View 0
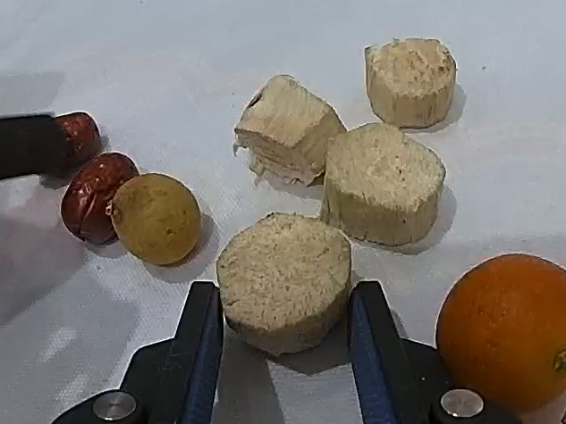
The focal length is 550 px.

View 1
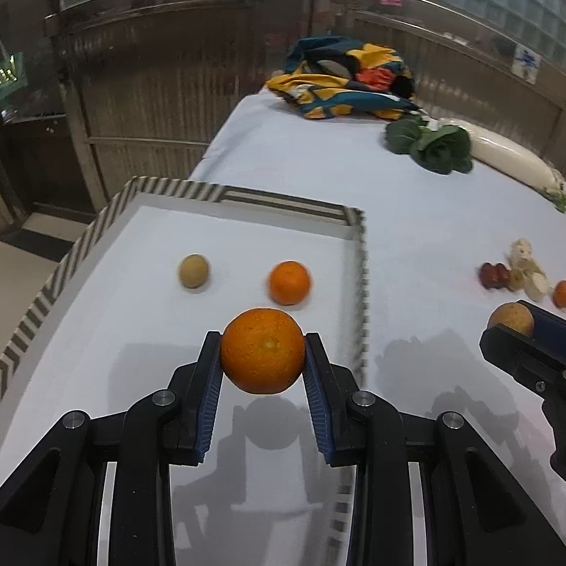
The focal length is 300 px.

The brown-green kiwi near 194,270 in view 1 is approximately 2.5 centimetres in width.
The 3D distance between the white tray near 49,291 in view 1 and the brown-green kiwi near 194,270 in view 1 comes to 11.6 centimetres.
